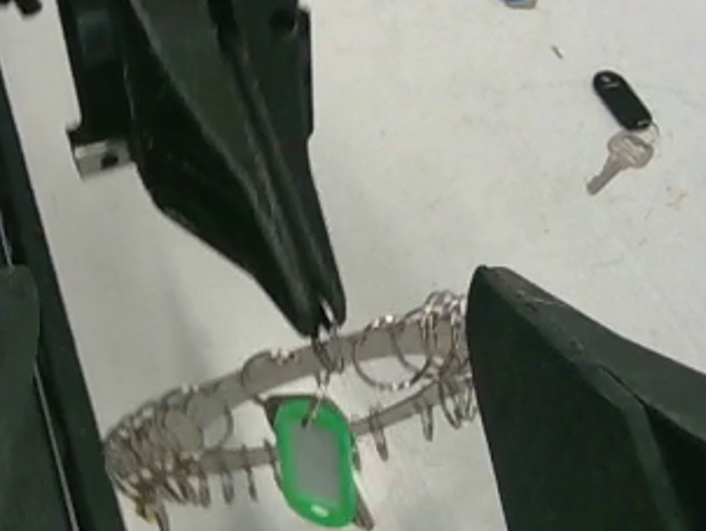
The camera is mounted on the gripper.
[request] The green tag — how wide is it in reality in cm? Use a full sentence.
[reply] The width across the green tag works out to 2.1 centimetres.
